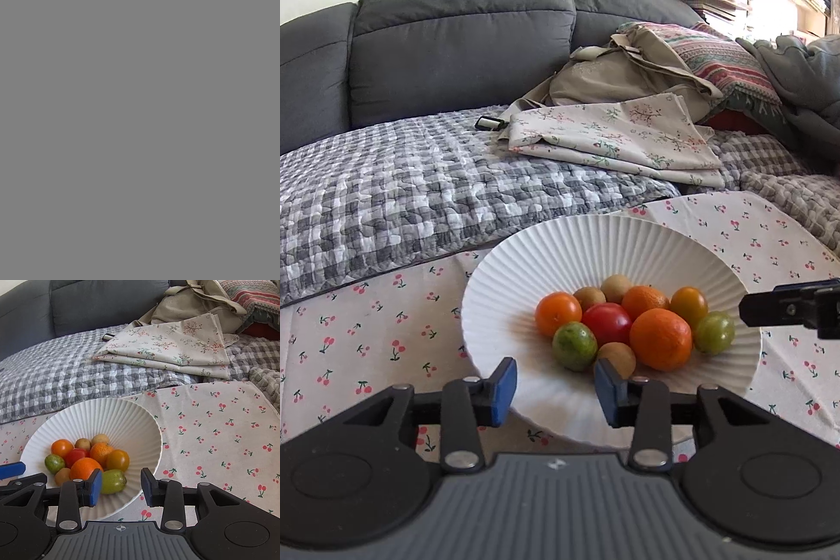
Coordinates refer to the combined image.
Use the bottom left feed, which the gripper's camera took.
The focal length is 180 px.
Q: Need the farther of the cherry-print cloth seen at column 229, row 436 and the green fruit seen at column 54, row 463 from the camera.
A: cherry-print cloth
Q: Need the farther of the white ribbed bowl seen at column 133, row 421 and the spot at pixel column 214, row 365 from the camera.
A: spot at pixel column 214, row 365
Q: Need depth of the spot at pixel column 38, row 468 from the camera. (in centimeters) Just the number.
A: 23.4
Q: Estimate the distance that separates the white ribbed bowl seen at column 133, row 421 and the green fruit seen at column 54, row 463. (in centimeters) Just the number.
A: 13.1
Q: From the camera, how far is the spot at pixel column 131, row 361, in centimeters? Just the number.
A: 37.4
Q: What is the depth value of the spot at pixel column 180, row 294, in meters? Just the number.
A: 0.531
